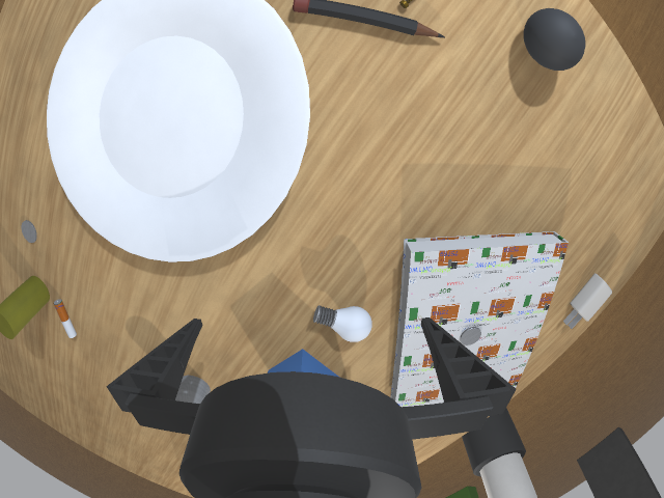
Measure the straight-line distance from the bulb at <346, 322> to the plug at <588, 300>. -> 23.6 cm
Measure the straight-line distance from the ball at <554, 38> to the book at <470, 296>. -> 18.7 cm
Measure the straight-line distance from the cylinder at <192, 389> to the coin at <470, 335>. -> 25.8 cm
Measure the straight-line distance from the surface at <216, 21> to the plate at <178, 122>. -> 6.9 cm
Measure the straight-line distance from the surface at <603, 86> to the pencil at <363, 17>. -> 19.8 cm
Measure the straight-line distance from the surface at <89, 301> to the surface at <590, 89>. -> 47.2 cm
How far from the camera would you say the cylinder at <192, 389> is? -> 27.7 cm
